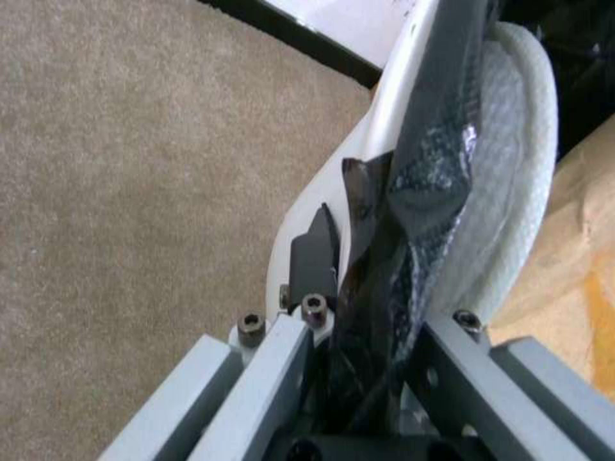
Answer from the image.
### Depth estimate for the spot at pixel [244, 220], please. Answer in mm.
About 515 millimeters

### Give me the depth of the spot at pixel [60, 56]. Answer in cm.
About 41.0 centimeters

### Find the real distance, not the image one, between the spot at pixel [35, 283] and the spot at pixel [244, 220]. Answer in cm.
About 26.9 centimeters

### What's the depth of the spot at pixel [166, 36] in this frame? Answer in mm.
About 514 millimeters

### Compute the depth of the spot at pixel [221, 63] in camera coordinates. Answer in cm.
About 57.1 centimeters

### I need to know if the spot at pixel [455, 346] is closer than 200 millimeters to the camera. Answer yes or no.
Yes

